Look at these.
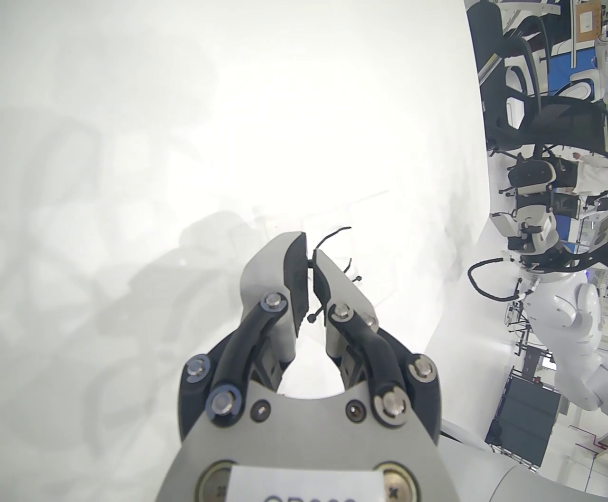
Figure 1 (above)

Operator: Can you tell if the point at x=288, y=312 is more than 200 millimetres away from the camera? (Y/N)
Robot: N
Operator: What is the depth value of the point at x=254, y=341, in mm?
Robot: 77 millimetres
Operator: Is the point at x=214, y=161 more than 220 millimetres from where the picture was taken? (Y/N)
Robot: N
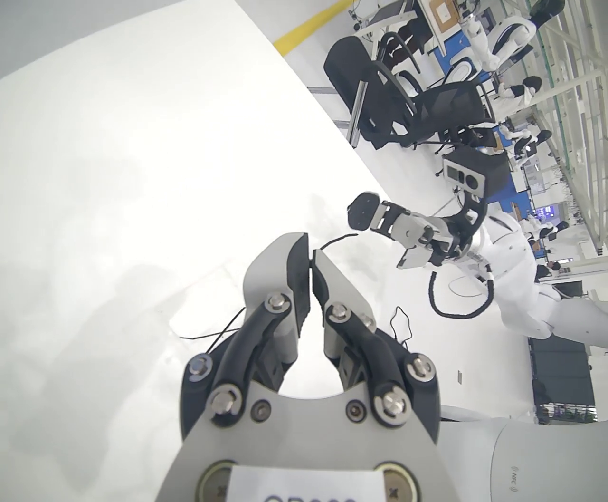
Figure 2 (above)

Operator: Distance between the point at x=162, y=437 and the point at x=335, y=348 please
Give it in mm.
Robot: 225 millimetres
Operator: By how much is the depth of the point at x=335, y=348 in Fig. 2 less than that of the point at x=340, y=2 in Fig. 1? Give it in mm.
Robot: 82 millimetres
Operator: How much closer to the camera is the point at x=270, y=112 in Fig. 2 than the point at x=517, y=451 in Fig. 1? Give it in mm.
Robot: 3589 millimetres
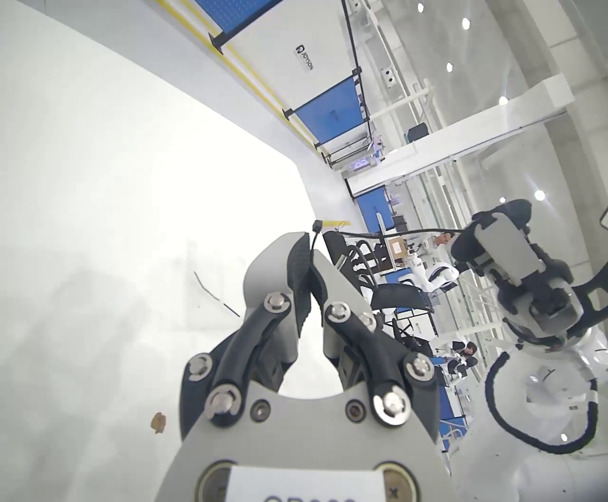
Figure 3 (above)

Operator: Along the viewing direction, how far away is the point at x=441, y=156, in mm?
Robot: 3901 millimetres
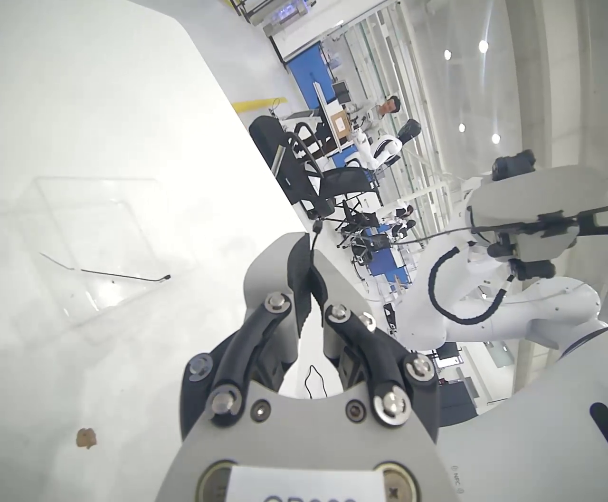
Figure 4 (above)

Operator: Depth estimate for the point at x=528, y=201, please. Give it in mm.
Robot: 101 millimetres
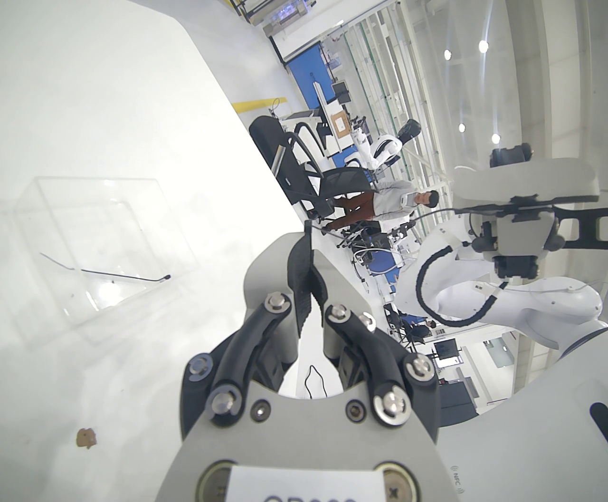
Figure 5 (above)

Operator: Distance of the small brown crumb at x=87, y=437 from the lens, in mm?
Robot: 130 millimetres
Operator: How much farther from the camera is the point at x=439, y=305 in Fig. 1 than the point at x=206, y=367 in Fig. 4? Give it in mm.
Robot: 328 millimetres
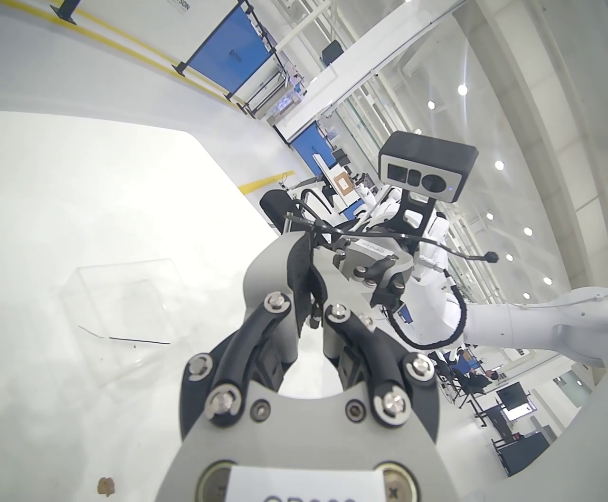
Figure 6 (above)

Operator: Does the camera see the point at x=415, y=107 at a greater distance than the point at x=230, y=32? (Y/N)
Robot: Y
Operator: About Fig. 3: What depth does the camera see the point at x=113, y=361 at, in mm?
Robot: 145 millimetres
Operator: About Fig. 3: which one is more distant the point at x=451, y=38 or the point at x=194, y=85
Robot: The point at x=451, y=38
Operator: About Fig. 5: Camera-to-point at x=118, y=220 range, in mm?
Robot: 201 millimetres
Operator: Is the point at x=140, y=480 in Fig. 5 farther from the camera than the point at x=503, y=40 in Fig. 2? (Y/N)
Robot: N
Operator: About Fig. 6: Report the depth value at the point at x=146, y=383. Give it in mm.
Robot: 205 millimetres
